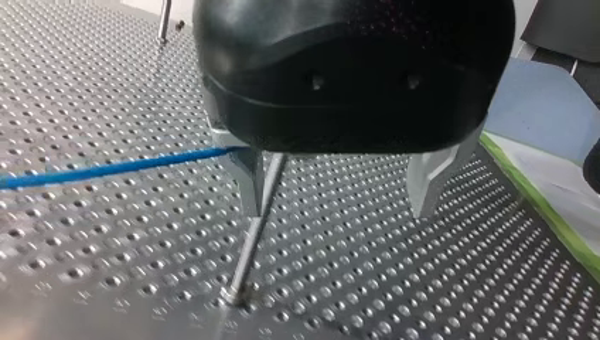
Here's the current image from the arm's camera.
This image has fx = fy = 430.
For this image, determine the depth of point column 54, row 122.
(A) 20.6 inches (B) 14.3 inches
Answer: (B) 14.3 inches
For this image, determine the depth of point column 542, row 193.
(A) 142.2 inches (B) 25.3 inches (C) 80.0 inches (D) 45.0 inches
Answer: (B) 25.3 inches
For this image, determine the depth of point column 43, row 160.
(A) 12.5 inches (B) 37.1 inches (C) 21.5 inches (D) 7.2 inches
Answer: (A) 12.5 inches
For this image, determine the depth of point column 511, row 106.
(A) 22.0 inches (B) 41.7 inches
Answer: (B) 41.7 inches
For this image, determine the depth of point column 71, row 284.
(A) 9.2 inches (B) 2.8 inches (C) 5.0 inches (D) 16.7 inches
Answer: (A) 9.2 inches
